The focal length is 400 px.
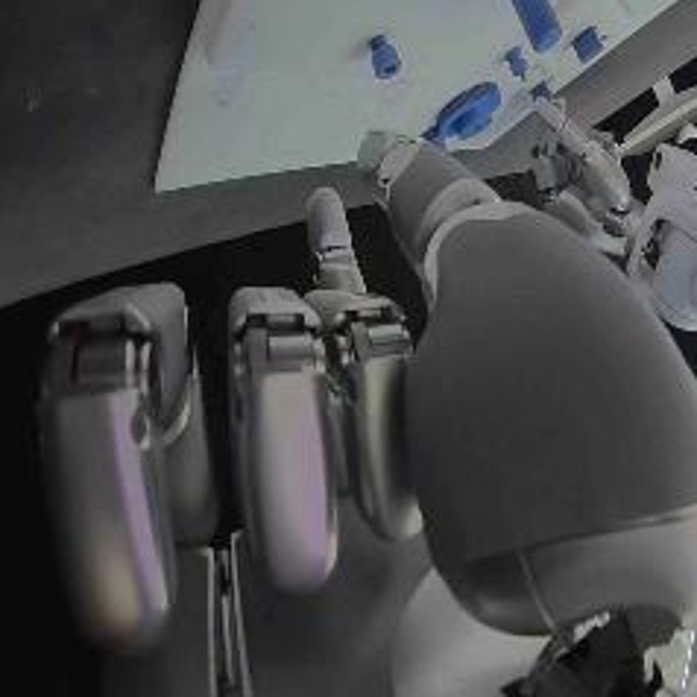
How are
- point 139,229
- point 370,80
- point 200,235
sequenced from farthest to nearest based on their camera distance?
point 200,235
point 139,229
point 370,80

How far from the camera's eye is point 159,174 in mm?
211

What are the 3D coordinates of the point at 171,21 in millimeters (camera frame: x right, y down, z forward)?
(-76, -97, 127)

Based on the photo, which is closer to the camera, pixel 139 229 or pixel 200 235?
pixel 139 229

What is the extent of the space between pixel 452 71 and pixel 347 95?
0.267ft

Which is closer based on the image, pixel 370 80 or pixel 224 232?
pixel 370 80

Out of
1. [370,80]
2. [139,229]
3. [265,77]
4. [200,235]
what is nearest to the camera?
[265,77]

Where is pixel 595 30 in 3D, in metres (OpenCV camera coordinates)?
(0.193, -0.199, 0.225)

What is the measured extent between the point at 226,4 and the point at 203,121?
8.0 centimetres

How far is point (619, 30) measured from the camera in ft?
0.80

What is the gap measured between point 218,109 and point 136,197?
86 millimetres

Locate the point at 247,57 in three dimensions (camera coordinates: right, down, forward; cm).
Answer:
(-4.3, -8.8, 13.5)

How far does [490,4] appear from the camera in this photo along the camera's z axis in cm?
15.8

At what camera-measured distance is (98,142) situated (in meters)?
0.17

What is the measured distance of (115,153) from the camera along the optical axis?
0.599ft

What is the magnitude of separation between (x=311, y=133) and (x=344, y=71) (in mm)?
75

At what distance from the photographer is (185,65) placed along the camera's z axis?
146 millimetres

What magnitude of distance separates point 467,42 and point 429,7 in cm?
7.0

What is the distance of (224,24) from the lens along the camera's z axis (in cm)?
11.7

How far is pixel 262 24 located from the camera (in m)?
0.12

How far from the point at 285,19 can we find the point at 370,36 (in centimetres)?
4.7

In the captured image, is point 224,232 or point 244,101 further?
point 224,232

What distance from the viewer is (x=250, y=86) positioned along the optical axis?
0.17 metres
